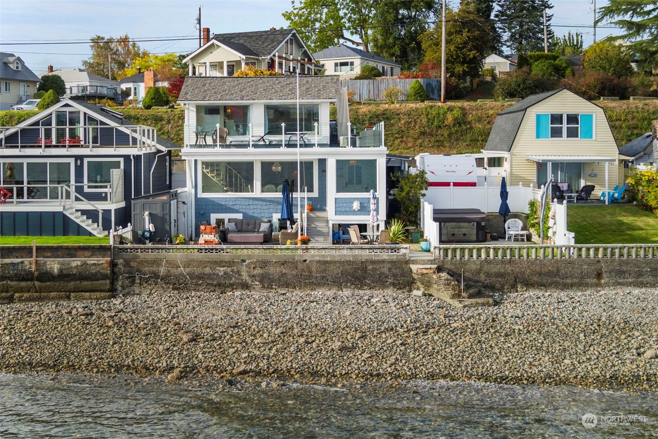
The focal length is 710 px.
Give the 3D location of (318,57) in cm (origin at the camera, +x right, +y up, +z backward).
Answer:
(-84, 1293, -5681)

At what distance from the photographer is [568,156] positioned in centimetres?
3120

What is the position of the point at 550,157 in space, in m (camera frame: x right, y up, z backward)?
(9.60, 2.69, -30.86)

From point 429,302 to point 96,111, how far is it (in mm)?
15383

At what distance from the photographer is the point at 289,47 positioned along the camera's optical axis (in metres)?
46.0

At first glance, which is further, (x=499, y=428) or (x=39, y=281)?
(x=39, y=281)

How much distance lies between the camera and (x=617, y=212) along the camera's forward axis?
90.0 ft

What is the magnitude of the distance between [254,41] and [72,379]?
33.7m

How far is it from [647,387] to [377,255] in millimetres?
8383

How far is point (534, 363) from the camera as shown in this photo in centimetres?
1587

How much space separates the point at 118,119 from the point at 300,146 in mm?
8086

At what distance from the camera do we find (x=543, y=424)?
13336 mm

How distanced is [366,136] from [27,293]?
1198 centimetres

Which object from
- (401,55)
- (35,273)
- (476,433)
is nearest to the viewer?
(476,433)

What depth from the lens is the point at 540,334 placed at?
17391mm

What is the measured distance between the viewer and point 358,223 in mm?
24547

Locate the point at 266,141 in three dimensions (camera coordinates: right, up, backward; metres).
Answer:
(-2.27, 2.83, -25.72)

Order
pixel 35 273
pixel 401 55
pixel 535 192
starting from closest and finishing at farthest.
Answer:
1. pixel 35 273
2. pixel 535 192
3. pixel 401 55

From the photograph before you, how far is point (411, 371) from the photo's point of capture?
1561 centimetres

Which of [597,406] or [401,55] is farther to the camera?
[401,55]

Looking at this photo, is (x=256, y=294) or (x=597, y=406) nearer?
(x=597, y=406)

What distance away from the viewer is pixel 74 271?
68.0ft

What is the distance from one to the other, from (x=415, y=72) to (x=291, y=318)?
38.6 m
